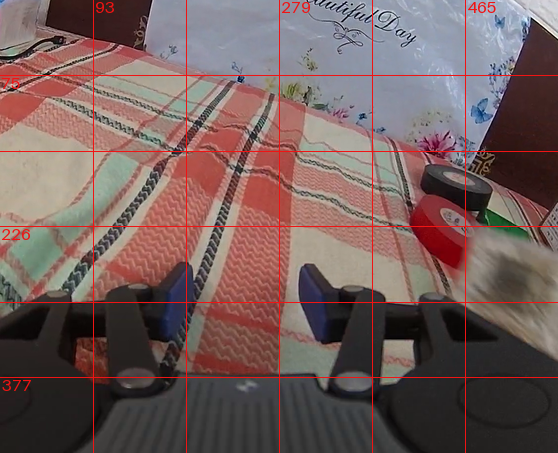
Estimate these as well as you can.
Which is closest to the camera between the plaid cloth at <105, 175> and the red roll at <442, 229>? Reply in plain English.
The plaid cloth at <105, 175> and the red roll at <442, 229> differ in depth, and the closer of them is the plaid cloth.
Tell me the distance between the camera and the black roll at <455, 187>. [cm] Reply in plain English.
In this image, the depth of the black roll at <455, 187> is roughly 29.8 cm.
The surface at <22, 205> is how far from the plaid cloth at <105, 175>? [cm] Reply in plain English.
The distance of the plaid cloth at <105, 175> from the surface at <22, 205> is about 5.1 cm.
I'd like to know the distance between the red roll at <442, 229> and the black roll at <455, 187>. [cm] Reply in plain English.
The straight-line distance between the red roll at <442, 229> and the black roll at <455, 187> is 8.0 cm.
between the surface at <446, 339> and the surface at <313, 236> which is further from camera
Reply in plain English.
Between the surface at <446, 339> and the surface at <313, 236>, the object deeper in the scene is the surface at <313, 236>.
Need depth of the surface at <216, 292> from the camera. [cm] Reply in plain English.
The camera sees the surface at <216, 292> at a depth of 15.4 cm.
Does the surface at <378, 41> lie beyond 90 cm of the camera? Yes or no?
No.
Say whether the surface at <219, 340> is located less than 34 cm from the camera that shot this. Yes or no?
Yes.
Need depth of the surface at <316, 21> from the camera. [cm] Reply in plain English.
Measured from the camera, the surface at <316, 21> is 36.4 cm away.
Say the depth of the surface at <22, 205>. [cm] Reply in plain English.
The camera is separated from the surface at <22, 205> by 14.2 cm.
